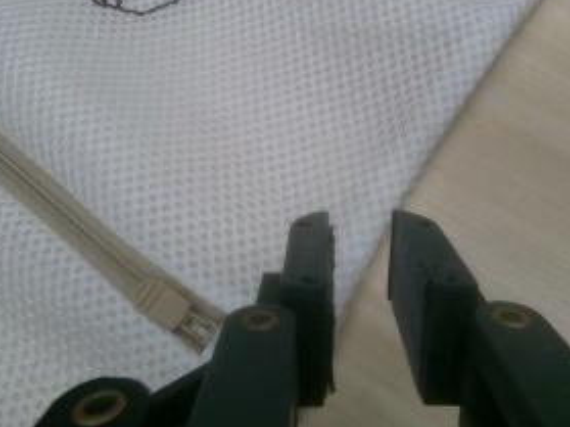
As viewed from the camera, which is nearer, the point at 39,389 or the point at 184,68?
the point at 39,389

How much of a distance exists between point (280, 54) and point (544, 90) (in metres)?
0.096

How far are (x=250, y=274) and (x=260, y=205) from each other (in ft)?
0.082

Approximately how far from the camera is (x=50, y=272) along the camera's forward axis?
0.137 m

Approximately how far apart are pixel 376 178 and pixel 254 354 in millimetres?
86

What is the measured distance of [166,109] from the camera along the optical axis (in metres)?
0.170

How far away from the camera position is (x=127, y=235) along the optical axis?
143 millimetres

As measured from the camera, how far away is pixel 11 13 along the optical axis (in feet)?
0.631

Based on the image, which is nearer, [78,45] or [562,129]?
[562,129]

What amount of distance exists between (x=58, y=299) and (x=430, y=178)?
0.393 feet

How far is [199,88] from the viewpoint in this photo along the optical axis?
0.564 feet

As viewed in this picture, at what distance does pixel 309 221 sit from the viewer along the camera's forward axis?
97 millimetres

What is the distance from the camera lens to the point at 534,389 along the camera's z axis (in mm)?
51

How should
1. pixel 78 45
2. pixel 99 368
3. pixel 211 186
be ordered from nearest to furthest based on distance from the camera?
1. pixel 99 368
2. pixel 211 186
3. pixel 78 45

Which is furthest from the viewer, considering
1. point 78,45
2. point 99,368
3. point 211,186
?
point 78,45

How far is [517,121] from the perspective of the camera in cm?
14.6

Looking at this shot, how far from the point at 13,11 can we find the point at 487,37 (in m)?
0.189

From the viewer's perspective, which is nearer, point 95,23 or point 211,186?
point 211,186

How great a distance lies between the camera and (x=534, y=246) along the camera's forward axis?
0.134 meters

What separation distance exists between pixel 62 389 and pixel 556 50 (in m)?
0.190

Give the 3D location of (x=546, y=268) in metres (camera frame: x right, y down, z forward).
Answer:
(0.081, 0.017, 0.131)

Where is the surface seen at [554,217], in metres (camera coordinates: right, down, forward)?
(0.086, 0.001, 0.135)

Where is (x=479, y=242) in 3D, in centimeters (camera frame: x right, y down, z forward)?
(6.2, 0.9, 13.7)
